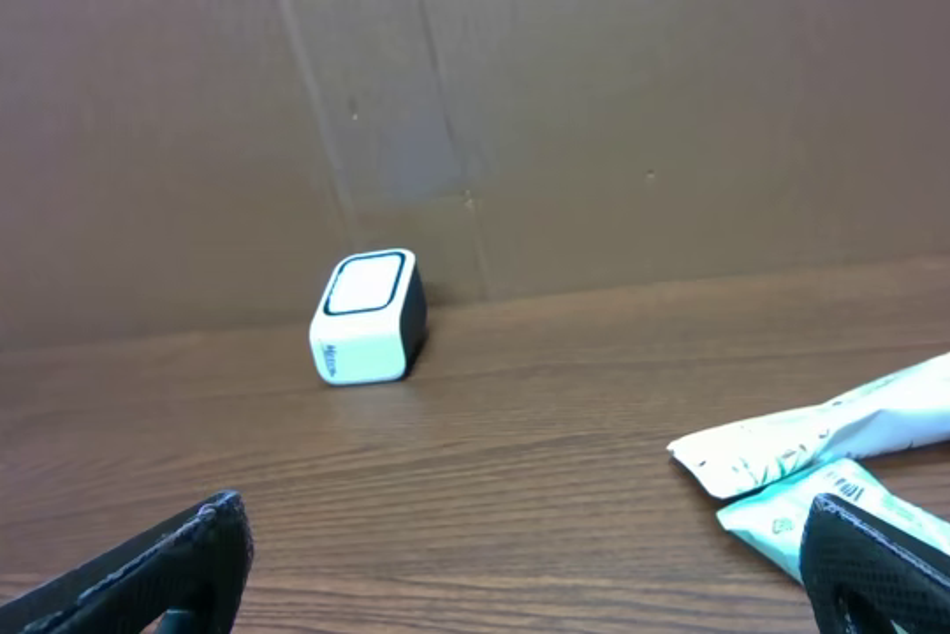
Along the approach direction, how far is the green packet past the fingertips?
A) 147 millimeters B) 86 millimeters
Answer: A
